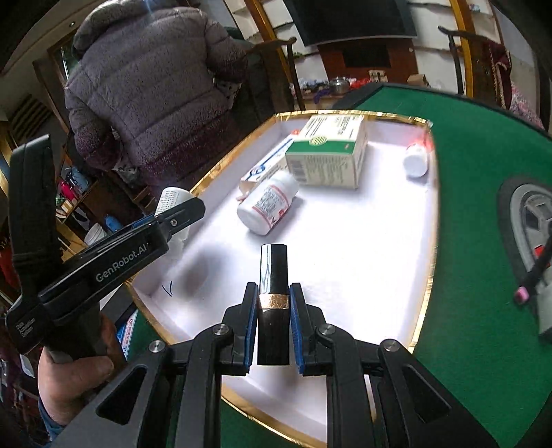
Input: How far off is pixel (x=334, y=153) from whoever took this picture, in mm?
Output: Roughly 178 mm.
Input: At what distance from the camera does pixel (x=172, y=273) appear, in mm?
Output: Roughly 212 mm.
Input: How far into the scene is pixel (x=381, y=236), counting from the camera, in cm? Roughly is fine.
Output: Roughly 16 cm.
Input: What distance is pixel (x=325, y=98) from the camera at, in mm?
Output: Roughly 1784 mm.
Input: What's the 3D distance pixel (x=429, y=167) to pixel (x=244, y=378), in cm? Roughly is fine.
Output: Roughly 24 cm.
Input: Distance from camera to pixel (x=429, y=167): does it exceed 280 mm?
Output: No.
